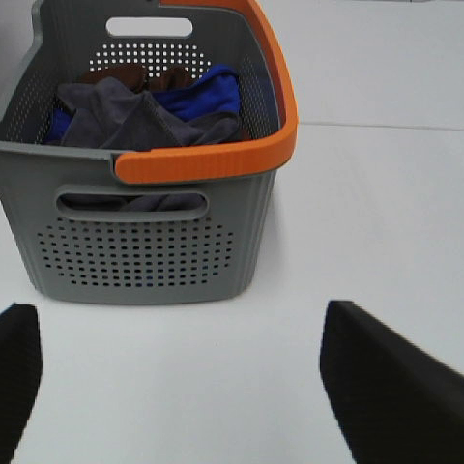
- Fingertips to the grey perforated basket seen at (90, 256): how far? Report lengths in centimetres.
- 31.3 centimetres
